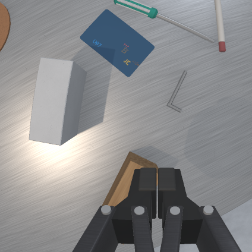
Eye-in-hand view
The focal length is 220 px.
Query: Check if the box at 57,101 is closer to camera than the pen at 219,18. (Y/N)
Result: Y
Query: For this image, is the screwdriver at 154,14 less than 100 millimeters away from the camera? (Y/N)
Result: N
Query: please estimate depth for point 239,42
Report lengths in millimetres.
Result: about 278 millimeters
Query: dist point 88,141 to the pen at 219,18, in millimetres?
Result: about 244 millimeters
Query: Camera-to-point 230,23 range, in millimetres?
Result: about 275 millimeters
Query: The hex key at 175,92 — depth, in millimetres?
Result: about 281 millimeters
Query: How far back from the lens is the card at 117,42, in millimetres?
Result: about 277 millimeters
Query: Where along the depth axis is point 88,141, counting from the camera, in millimetres?
Result: about 291 millimeters
